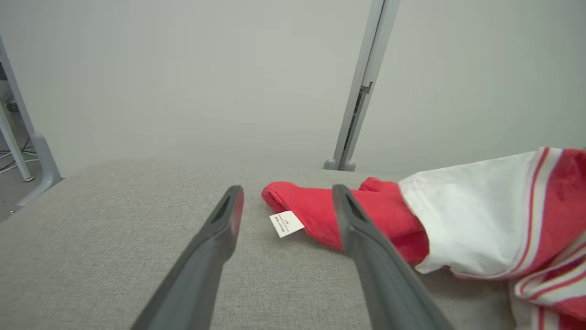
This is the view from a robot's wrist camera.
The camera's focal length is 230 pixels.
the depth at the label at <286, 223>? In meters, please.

The label at <286, 223> sits 0.242 m from the camera.

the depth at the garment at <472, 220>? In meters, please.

The garment at <472, 220> sits 0.194 m from the camera.

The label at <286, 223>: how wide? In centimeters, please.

In reality, the label at <286, 223> is 2.8 cm wide.

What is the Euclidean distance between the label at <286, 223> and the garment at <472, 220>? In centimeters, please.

Between the label at <286, 223> and the garment at <472, 220>, the distance is 17.2 cm.

